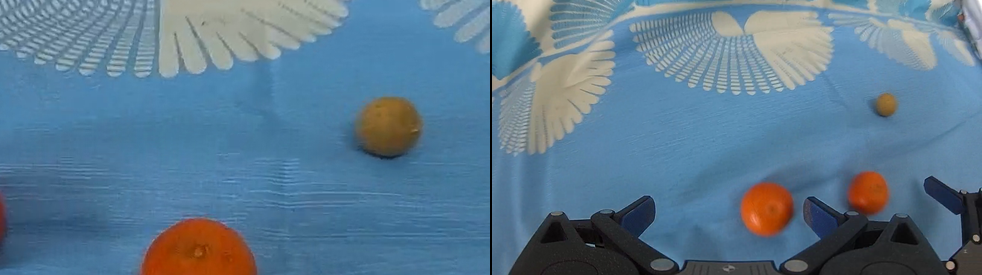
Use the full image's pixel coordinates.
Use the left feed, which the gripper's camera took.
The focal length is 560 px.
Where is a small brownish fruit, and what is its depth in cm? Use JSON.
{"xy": [388, 128], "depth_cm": 23.3}
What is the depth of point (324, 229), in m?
0.205
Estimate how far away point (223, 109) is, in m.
0.257
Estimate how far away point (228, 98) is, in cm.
26.4
